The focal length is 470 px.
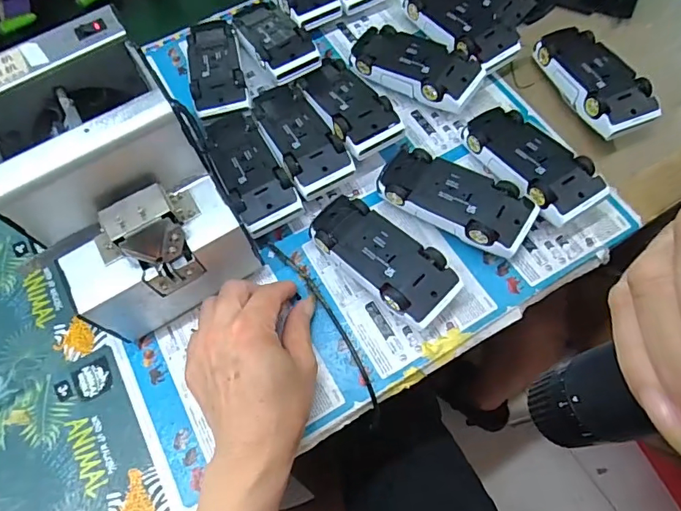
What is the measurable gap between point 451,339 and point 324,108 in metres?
0.229

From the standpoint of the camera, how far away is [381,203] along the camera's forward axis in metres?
0.419

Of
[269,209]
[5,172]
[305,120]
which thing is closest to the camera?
[5,172]

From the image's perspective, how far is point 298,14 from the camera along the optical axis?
1.560 feet

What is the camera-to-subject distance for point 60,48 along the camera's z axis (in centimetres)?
31.8

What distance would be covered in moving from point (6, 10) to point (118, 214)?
0.393 meters

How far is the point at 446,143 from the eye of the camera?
44.2 cm

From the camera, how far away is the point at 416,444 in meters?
0.511

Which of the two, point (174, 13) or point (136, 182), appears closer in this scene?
point (136, 182)

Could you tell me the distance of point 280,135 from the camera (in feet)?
1.368

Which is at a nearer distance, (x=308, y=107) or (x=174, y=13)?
(x=308, y=107)

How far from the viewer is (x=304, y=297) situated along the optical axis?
387mm

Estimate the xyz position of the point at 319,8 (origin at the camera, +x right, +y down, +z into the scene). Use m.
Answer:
(-0.021, -0.250, 0.475)

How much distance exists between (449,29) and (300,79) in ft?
0.501

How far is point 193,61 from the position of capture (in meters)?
0.461

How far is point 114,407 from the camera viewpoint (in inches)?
14.31

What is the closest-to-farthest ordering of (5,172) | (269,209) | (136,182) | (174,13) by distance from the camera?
(5,172) → (136,182) → (269,209) → (174,13)

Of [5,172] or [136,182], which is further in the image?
[136,182]

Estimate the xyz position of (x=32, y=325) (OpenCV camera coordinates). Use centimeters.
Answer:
(-25.9, 5.9, 39.3)

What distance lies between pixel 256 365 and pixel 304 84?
27.9cm

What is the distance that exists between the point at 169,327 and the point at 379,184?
21.3cm

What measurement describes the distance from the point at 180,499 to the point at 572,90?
47.1 centimetres

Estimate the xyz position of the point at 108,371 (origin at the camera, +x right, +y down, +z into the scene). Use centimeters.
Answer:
(-18.6, 9.3, 37.6)
